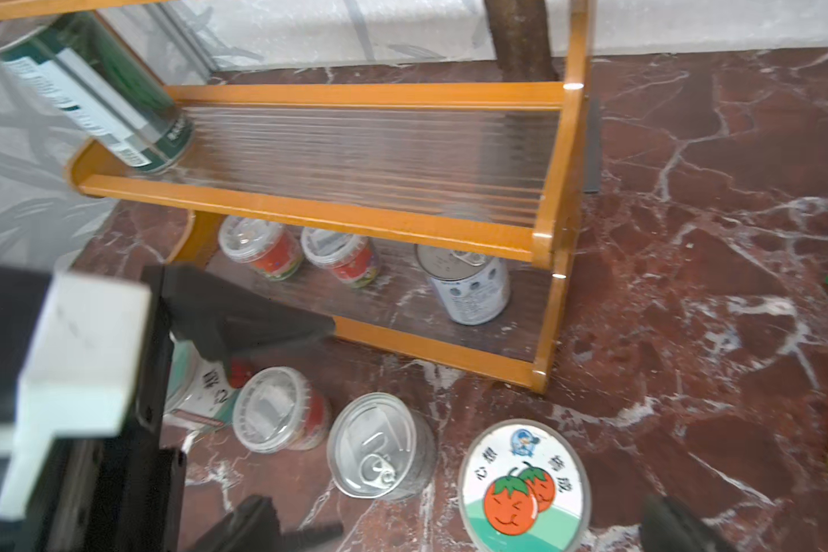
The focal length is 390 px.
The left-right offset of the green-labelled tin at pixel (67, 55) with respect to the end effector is 12.0 inches left.
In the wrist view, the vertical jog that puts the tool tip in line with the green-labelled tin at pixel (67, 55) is 4.2 inches up.
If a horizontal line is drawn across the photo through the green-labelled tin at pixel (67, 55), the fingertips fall below it.
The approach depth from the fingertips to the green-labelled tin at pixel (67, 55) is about 11.0 inches.
